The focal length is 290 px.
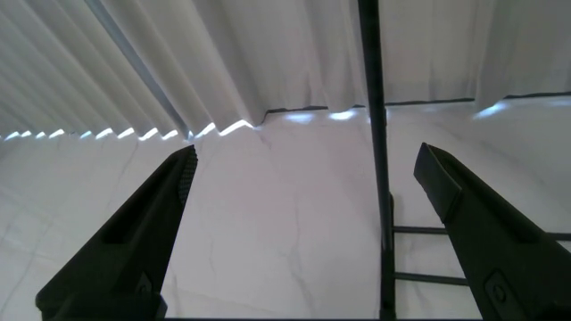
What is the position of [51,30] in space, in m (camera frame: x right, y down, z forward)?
(-1.049, -0.590, 1.301)

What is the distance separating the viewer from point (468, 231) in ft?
0.609

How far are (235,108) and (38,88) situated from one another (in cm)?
120.6

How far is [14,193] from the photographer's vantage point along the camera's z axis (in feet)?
5.427

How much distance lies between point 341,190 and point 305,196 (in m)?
0.128

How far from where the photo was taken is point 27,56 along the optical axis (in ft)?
4.863

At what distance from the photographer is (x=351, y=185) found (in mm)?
1024

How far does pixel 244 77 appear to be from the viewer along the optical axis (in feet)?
4.182

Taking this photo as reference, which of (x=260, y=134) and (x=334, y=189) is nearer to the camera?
(x=334, y=189)

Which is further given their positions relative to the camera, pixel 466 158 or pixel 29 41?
pixel 29 41

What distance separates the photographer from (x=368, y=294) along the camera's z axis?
0.770 meters

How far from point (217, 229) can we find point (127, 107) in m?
0.964

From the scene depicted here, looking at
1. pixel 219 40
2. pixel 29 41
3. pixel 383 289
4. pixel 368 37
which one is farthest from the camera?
pixel 29 41

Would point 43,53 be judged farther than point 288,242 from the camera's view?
Yes

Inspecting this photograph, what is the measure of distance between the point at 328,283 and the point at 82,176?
4.767 feet

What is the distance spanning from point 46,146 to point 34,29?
0.881 metres

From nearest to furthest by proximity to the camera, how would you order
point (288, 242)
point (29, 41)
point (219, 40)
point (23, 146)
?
point (288, 242)
point (219, 40)
point (29, 41)
point (23, 146)

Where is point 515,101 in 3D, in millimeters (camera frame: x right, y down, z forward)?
(851, -222, 1061)

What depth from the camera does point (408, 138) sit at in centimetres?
109.6

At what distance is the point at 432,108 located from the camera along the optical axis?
115.9cm

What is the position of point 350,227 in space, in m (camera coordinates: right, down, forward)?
(0.210, 0.210, 0.917)

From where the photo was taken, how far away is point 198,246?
1033 millimetres

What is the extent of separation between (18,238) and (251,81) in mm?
1332
